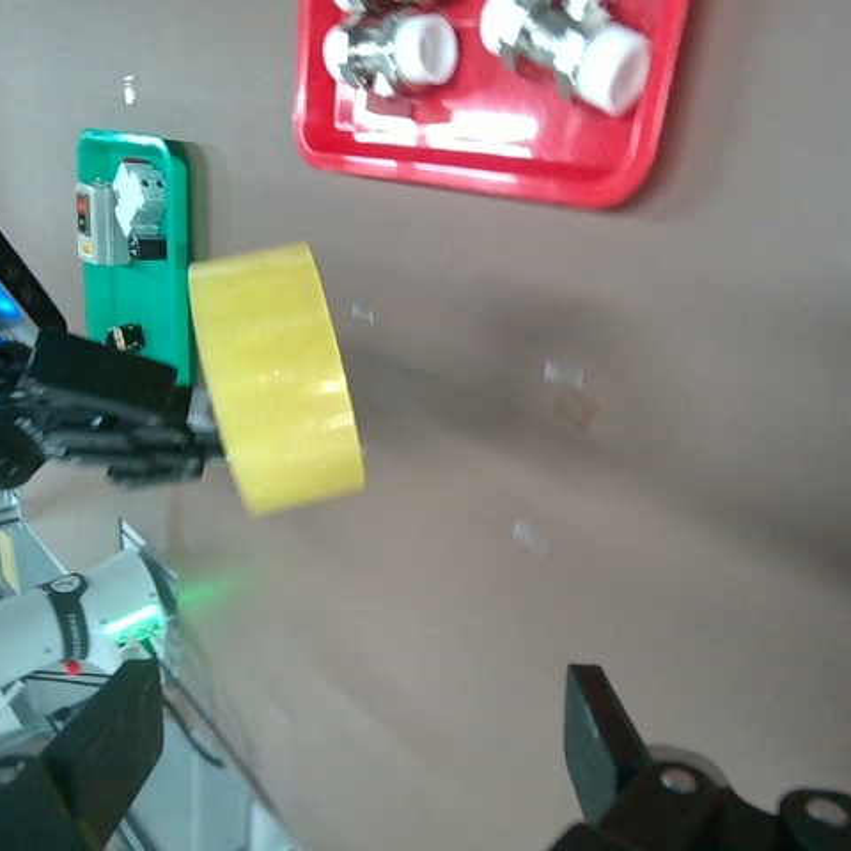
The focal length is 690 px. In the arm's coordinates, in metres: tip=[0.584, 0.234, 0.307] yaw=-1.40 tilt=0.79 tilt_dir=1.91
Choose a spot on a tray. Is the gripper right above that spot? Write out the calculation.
Tray: pixel (491, 132)
Spot straight below the gripper: (787, 435)
Error right in the picture: about -0.205 m
Error up in the picture: about 0.183 m
Picture right, in the arm's axes = (cos(yaw), sin(yaw)) = (cos(-1.40), sin(-1.40)) = (0.170, -0.985)
Picture up, in the arm's axes = (-sin(yaw), cos(yaw)) = (0.985, 0.170)
Move = error right * picture right + error up * picture up = -0.205 * (0.170, -0.985) + 0.183 * (0.985, 0.170) = (0.145, 0.233) m
New position = tip + move = (0.584, 0.234) + (0.145, 0.233) = (0.729, 0.467) m
Distance to move = sqrt(0.145^2 + 0.233^2) = 0.274 m
Lined up (within 0.02 m)? 0.274 >= 0.02, so no
